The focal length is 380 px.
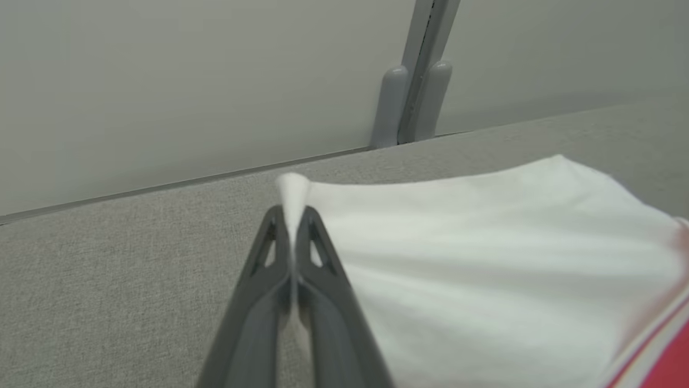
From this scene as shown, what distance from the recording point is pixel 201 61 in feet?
1.517

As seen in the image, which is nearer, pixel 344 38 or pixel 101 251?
pixel 101 251

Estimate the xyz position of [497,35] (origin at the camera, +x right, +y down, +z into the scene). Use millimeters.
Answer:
(233, -243, 595)

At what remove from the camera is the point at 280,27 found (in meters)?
0.465

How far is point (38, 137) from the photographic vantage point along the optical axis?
0.456m

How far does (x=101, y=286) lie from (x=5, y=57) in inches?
14.35

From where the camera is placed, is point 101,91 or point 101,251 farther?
point 101,91

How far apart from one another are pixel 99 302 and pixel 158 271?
0.111 ft

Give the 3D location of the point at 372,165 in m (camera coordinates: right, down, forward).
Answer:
(0.020, -0.021, 0.286)

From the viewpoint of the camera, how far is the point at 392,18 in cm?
51.3

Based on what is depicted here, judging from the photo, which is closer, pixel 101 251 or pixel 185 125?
pixel 101 251

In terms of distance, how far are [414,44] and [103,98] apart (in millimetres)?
437

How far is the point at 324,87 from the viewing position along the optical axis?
559 mm

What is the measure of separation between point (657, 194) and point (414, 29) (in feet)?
1.229

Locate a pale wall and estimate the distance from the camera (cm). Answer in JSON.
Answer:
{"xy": [116, 10], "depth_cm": 38.1}

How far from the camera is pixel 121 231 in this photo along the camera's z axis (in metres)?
0.226

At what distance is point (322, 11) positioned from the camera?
0.471 metres

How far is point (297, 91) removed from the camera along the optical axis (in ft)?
1.803
